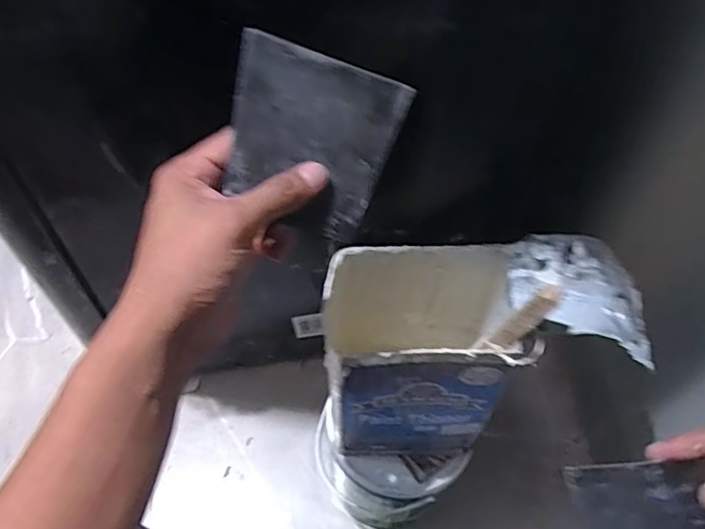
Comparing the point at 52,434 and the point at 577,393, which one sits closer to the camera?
the point at 52,434

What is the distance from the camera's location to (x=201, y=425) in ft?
2.786

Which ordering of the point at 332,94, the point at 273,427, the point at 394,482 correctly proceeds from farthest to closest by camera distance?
the point at 273,427, the point at 394,482, the point at 332,94

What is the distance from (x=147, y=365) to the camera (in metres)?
0.285

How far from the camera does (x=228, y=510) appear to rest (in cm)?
79.5

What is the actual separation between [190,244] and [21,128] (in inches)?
11.23

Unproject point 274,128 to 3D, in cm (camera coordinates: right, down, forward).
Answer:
(-4.4, -7.8, 32.9)

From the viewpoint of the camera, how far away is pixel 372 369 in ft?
1.527

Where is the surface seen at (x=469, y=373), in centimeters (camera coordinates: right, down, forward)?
(9.7, 9.0, 47.3)

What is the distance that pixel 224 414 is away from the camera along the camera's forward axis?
866mm

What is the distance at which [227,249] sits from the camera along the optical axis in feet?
0.956

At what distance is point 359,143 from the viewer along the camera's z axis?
0.339 meters

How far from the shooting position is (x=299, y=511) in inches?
31.66

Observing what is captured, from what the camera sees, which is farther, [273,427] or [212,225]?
[273,427]

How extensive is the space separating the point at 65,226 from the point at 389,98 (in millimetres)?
389

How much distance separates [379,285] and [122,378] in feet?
1.013

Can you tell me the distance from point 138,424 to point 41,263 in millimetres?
414

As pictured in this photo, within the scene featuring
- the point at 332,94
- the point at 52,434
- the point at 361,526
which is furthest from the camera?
the point at 361,526

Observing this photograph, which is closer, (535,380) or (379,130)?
(379,130)

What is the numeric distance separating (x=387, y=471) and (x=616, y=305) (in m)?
0.313

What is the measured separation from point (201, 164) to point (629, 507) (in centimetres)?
32.2

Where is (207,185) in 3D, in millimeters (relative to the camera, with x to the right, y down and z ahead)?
(-82, -45, 323)

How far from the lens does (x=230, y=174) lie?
1.057 feet
